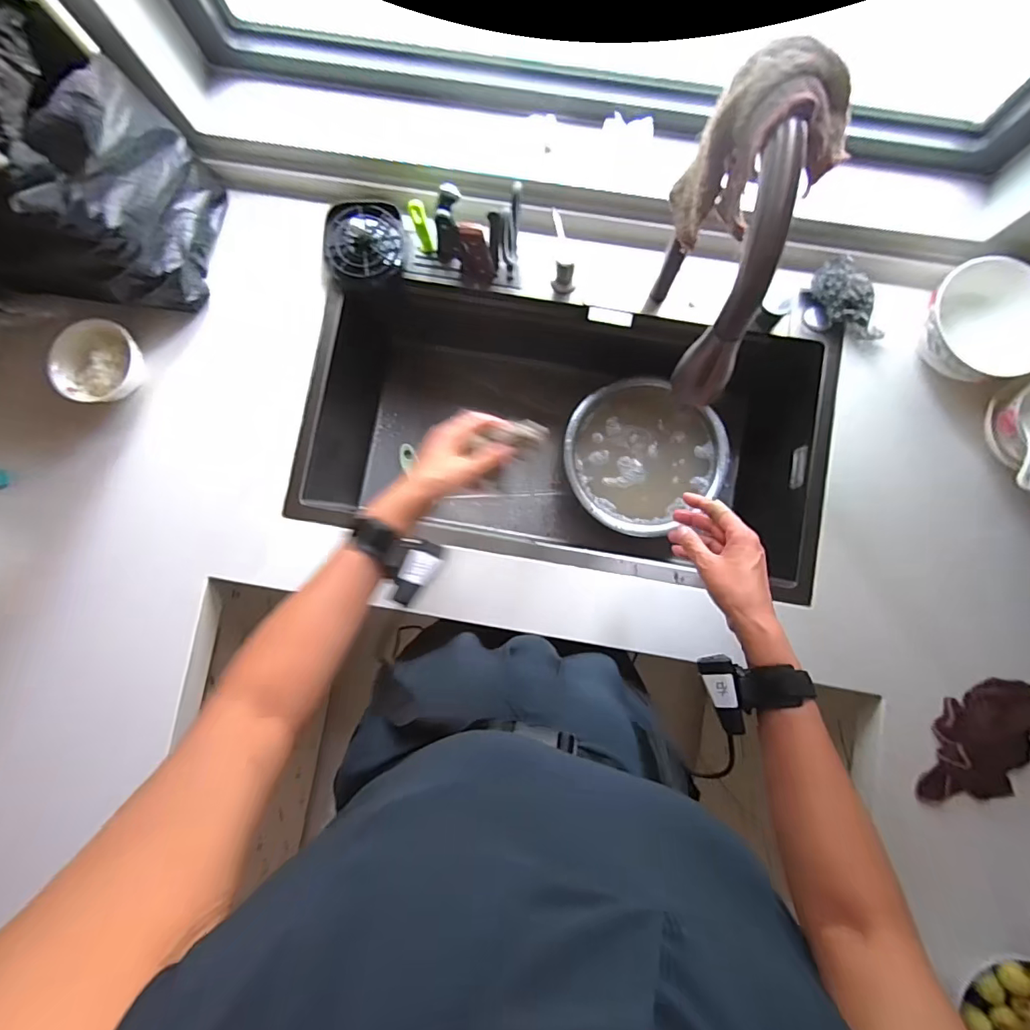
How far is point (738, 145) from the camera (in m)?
0.350
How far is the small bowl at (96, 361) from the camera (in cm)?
70.0
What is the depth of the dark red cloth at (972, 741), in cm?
64.8
